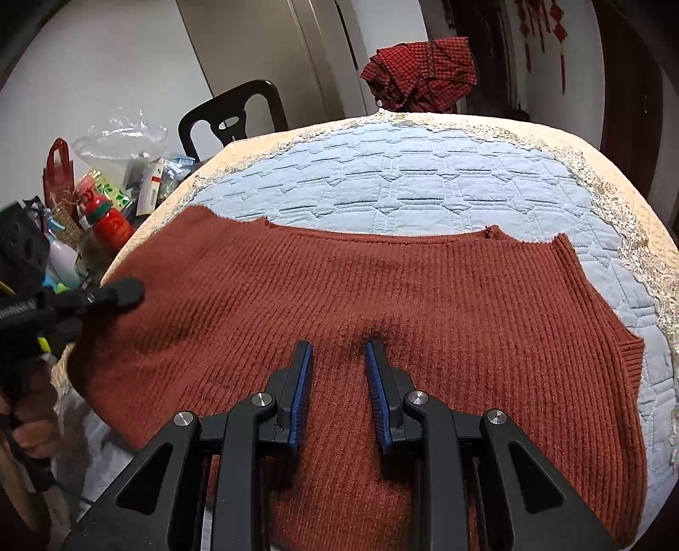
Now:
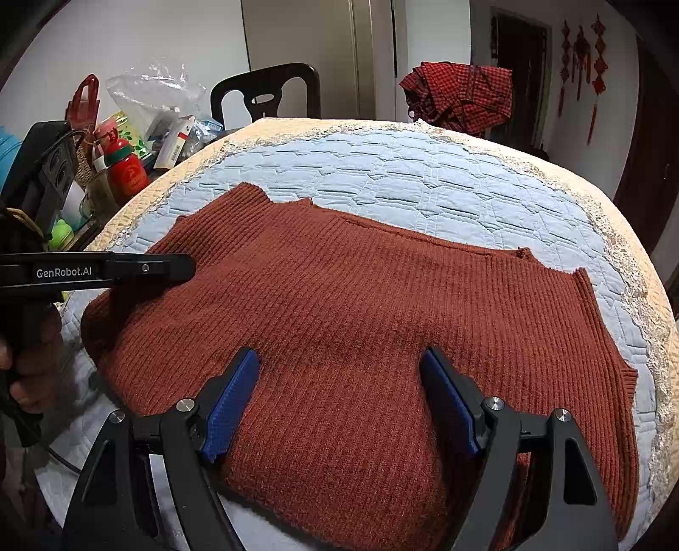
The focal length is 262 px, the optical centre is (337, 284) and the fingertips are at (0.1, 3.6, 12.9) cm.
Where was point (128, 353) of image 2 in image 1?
[117, 397]
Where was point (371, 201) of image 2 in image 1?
[329, 210]
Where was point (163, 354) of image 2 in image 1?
[147, 394]
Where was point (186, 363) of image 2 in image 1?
[166, 401]
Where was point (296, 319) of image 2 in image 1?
[253, 348]
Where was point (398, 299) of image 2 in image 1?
[348, 312]
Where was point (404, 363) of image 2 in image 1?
[352, 375]
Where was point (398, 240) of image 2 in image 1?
[350, 247]
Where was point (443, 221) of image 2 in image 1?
[404, 214]
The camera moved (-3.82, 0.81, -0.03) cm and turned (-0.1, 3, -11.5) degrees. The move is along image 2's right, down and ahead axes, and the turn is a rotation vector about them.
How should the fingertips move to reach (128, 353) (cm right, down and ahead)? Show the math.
Same point in image 1: (117, 397)
Lens distortion: too large to triangulate
Depth by eye ≈ 11.2 cm
Right of the camera ≈ -12.2 cm
Down from the camera ≈ 4.0 cm
From the fingertips = (right, down, depth) − fingertips = (-12.2, 4.0, 11.2) − (0.1, 3.6, 12.9) = (-12.3, 0.4, -1.7) cm
Would the fingertips close on that exact spot? no
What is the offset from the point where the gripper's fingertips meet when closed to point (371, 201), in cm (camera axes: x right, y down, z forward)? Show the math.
Same point in image 1: (329, 210)
Lens distortion: small
Corrected for the turn = (329, 210) rotated by (0.1, -3, 11.5) degrees = (330, 208)
Disparity in x = 330 − 371 = -41 px
Pixels from centre = 330 − 337 = -7 px
Depth = (focal length × move right − pixels from centre × move ahead) ÷ disparity = (262 × (-3.82) − (-7) × (-0.03)) ÷ (-41) = (-1000.84 − 0.21) ÷ (-41) = -1001.05 ÷ (-41) = 24.4 cm
Right of the camera ≈ 3.3 cm
Down from the camera ≈ -8.1 cm
From the fingertips = (right, down, depth) − fingertips = (3.3, -8.1, 24.4) − (0.1, 3.6, 12.9) = (3.2, -11.7, 11.5) cm
Would the fingertips close on that exact spot? no
